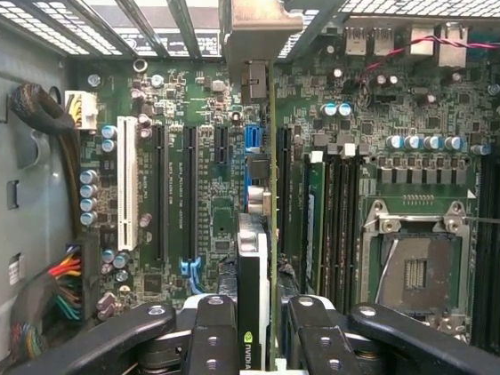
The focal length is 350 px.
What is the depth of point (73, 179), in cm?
22.9
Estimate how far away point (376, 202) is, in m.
0.24
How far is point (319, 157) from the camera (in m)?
0.22
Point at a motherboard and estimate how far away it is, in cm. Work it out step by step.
Pixel: (381, 146)
Opposite edges: (81, 163), (480, 191)
Apparent size = √((480 − 81)² + (191 − 163)²) = 400 px
Real size ≈ 27.5 cm
Distance from the camera = focal length × real size ÷ apparent size = 350 × 27.5 ÷ 400 = 24.1 cm
